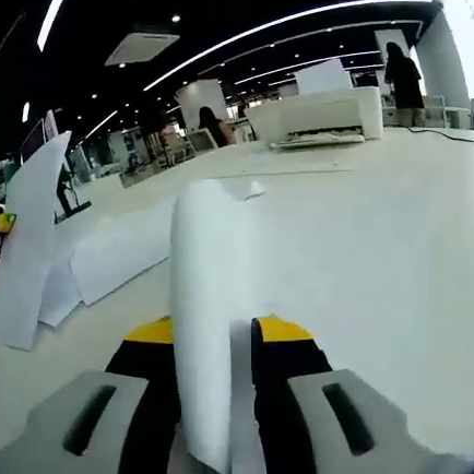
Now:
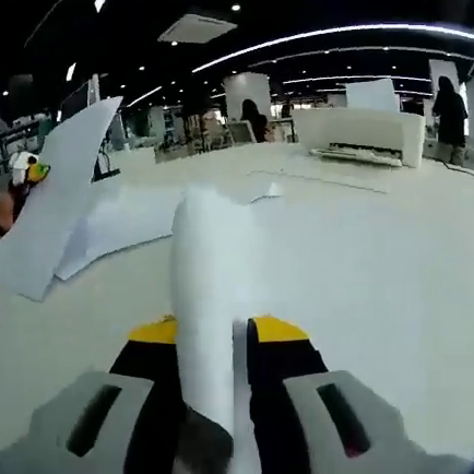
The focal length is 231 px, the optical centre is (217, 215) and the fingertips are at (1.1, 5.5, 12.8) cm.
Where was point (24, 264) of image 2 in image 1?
[9, 316]
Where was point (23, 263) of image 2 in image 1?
[8, 315]
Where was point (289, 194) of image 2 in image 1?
[263, 192]
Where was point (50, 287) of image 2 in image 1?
[38, 335]
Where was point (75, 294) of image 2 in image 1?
[65, 338]
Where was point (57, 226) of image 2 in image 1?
[34, 272]
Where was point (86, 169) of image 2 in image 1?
[47, 212]
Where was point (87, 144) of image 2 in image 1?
[46, 186]
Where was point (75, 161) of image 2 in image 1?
[38, 204]
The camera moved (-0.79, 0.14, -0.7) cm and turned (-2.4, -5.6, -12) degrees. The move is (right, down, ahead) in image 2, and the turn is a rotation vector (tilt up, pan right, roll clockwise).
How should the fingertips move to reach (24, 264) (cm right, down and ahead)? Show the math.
Same point in image 1: (9, 316)
Lens distortion: too large to triangulate
Estimated depth ~ 19.1 cm
Right of the camera ~ -22.2 cm
Down from the camera ~ 5.6 cm
From the fingertips = (right, down, depth) - fingertips = (-22.2, 5.6, 19.1) - (1.1, 5.5, 12.8) = (-23.3, 0.1, 6.3) cm
Between the fingers? no
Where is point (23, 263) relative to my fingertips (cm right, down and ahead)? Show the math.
Same point in image 1: (8, 315)
Lens distortion: too large to triangulate
Estimated depth ~ 19.4 cm
Right of the camera ~ -22.7 cm
Down from the camera ~ 5.6 cm
From the fingertips = (right, down, depth) - fingertips = (-22.7, 5.6, 19.4) - (1.1, 5.5, 12.8) = (-23.8, 0.1, 6.6) cm
Between the fingers? no
